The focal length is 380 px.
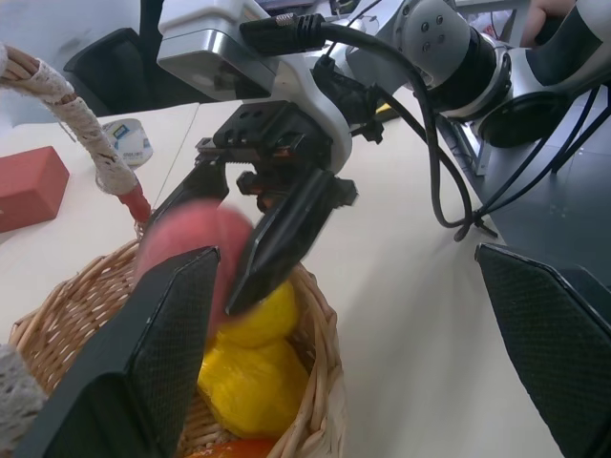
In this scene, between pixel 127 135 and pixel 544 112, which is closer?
pixel 544 112

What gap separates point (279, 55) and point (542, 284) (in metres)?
0.13

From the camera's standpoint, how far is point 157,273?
76 mm

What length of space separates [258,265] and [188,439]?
8.01 inches

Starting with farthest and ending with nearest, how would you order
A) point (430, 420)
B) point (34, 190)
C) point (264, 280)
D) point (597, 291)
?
1. point (34, 190)
2. point (430, 420)
3. point (264, 280)
4. point (597, 291)

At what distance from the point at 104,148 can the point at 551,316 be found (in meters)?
0.22

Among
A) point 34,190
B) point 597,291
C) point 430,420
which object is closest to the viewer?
point 597,291

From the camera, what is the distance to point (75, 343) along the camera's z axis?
0.30m

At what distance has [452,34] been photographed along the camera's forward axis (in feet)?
0.82

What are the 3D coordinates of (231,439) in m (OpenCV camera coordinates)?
(-0.049, 0.142, 0.257)

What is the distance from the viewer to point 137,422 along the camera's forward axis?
0.195ft

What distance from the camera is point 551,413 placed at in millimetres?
73

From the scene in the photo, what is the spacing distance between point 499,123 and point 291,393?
0.26m

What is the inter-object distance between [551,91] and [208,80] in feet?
0.87

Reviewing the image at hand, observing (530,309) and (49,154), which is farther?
(49,154)

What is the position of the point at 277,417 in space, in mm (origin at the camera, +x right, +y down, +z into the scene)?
(-17, 117, 236)

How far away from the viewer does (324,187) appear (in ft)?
0.55

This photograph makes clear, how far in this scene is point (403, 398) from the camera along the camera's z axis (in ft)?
0.93

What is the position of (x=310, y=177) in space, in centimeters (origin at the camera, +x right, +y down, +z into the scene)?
(0.3, -2.4, 17.0)

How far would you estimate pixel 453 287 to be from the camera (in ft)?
1.15

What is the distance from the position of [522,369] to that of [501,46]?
0.965 feet

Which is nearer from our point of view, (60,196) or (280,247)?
(280,247)

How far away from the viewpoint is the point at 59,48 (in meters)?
0.90
